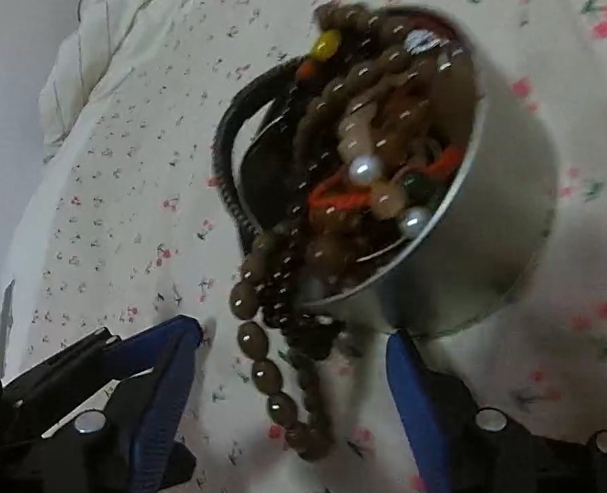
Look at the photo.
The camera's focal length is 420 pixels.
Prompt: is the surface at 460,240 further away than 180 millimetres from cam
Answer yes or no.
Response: No

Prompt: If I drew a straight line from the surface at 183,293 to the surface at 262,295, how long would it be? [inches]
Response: Around 6.0 inches.

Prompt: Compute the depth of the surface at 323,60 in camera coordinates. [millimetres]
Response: The camera is 117 millimetres from the surface at 323,60.

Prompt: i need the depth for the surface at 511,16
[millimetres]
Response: I'd say 104 millimetres.

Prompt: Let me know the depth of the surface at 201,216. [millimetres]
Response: 257 millimetres from the camera.

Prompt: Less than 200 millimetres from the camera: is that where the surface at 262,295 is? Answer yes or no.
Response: Yes

